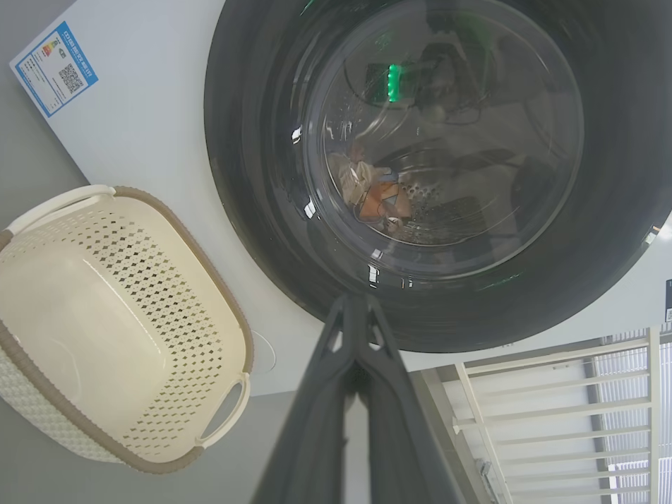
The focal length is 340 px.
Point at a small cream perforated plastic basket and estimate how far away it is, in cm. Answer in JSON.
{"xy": [97, 325], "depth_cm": 44.0}
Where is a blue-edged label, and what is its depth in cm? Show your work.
Pixel: (56, 72)
Edge pixels: (39, 43), (74, 97)
Apparent span = √((74 - 39)² + (97 - 43)²) = 64 px
True span ≈ 6.8 cm
Distance from the camera = focal length × true span / apparent span = 340 × 6.8 / 64 = 36.1 cm
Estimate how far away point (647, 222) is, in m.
0.331
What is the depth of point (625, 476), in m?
1.600
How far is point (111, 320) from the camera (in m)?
0.457
